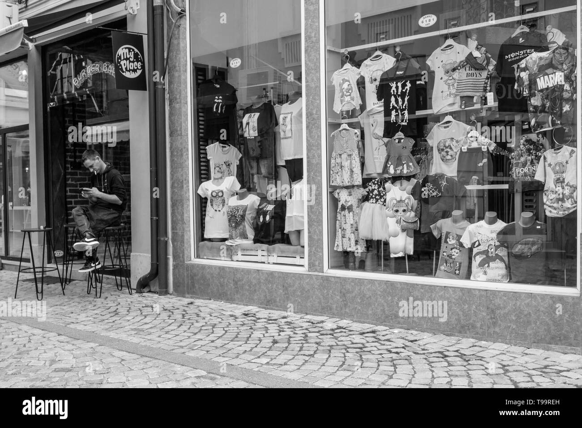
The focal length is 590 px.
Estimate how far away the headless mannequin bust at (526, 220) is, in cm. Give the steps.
Edge pixels: (519, 219), (535, 219)
Physical span ~ 16.1 cm
Span in the image = 535 - 519 = 16 px
Depth = focal length * physical span / span in the image = 590 * 16.1 / 16 = 593.7 cm
